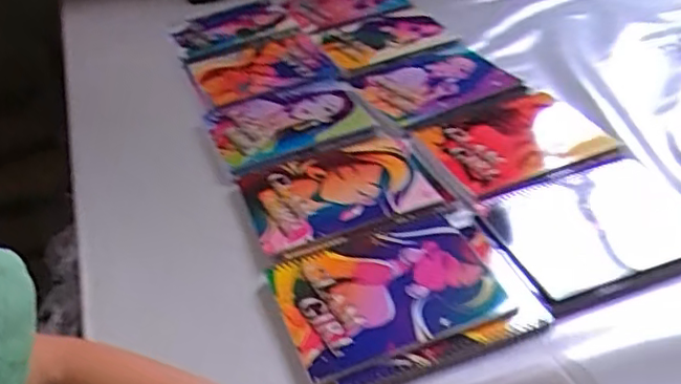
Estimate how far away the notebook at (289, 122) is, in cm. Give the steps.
Edge pixels: (213, 144), (354, 97)
Physical span ~ 19.5 cm
Span in pixels = sqrt((354 - 213)**2 + (144 - 97)**2) = 149 px
Focal length ~ 650 px
Distance = focal length * physical span / span in pixels = 650 * 19.5 / 149 = 85.1 cm
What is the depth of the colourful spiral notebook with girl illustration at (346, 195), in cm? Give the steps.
Edge pixels: (254, 227), (428, 170)
Physical span ~ 20.8 cm
Span in pixels = sqrt((428 - 254)**2 + (227 - 170)**2) = 183 px
Distance = focal length * physical span / span in pixels = 650 * 20.8 / 183 = 73.9 cm
